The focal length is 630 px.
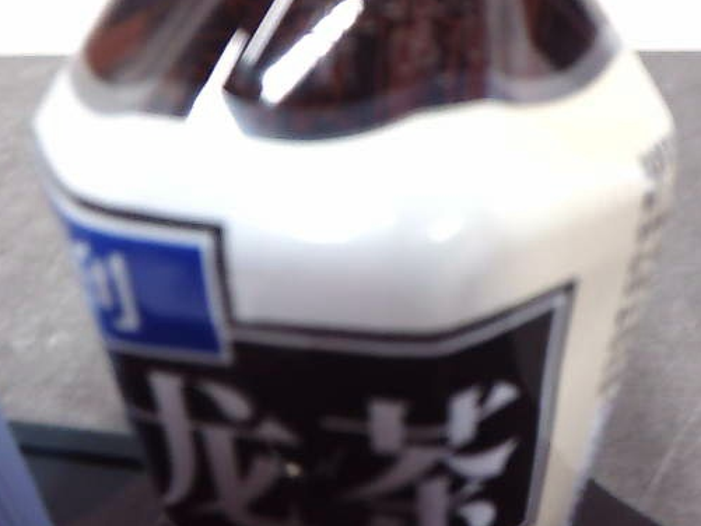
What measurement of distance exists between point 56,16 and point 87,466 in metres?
0.471

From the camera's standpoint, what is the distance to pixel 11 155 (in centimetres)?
47.5

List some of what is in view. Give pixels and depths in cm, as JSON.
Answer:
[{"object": "tray", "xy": [70, 449], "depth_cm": 24.8}, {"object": "oolong tea bottle", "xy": [363, 301], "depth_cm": 4.9}]

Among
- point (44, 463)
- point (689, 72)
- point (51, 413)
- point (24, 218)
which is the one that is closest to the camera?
point (44, 463)

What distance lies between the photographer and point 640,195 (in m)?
0.054

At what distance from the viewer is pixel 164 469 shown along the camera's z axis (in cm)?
6.3

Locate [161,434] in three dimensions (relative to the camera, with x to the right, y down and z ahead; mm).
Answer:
(-18, 16, 61)

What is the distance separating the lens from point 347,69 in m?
0.054

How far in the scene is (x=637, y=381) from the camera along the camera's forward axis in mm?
258

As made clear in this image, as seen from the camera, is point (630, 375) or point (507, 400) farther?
point (630, 375)

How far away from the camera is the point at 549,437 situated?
61 mm

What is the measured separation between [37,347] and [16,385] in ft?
0.080

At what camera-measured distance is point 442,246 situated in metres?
0.049

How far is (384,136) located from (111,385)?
0.847ft

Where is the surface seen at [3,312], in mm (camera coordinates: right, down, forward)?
(-176, 25, 324)

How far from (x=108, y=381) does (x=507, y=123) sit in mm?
265

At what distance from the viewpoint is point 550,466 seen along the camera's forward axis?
6.3 centimetres

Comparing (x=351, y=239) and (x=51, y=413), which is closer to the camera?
(x=351, y=239)
